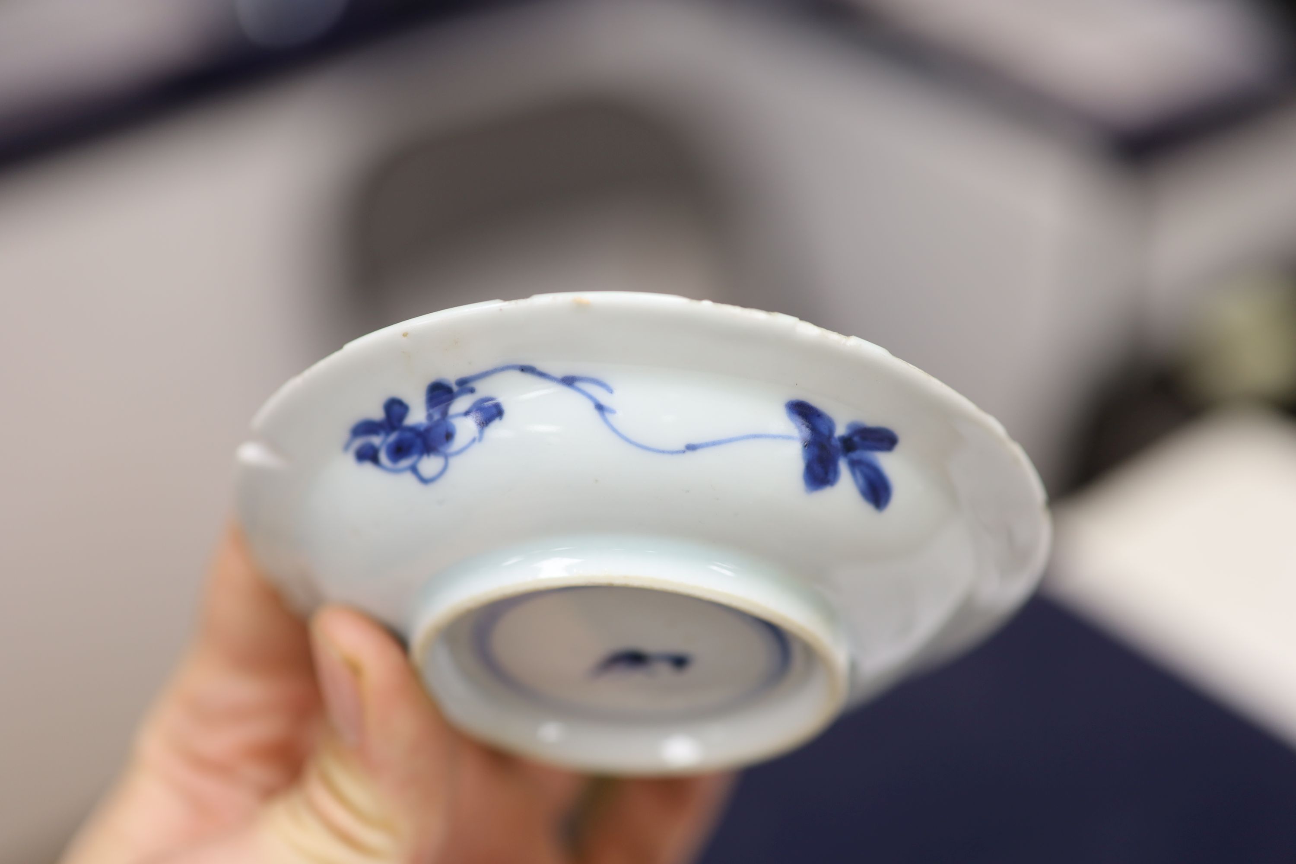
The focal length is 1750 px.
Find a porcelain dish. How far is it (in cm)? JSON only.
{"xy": [639, 519], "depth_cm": 24.2}
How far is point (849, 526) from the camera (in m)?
0.244
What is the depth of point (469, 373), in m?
0.237
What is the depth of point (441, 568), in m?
0.254
